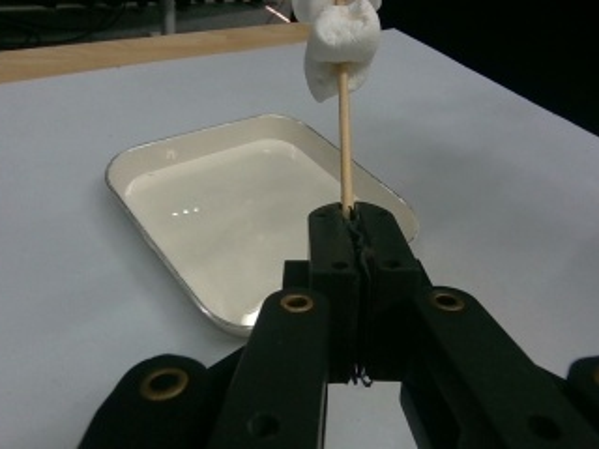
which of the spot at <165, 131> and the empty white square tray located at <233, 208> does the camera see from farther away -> The more distant is the spot at <165, 131>.
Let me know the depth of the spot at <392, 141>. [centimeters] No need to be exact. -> Estimated at 35 centimeters.
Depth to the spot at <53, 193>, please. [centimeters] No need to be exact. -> Estimated at 24 centimeters.
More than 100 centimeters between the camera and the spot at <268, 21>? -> yes
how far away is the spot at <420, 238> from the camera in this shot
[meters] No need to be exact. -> 0.27 meters or so.
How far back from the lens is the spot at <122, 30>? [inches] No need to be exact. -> Its depth is about 70 inches.
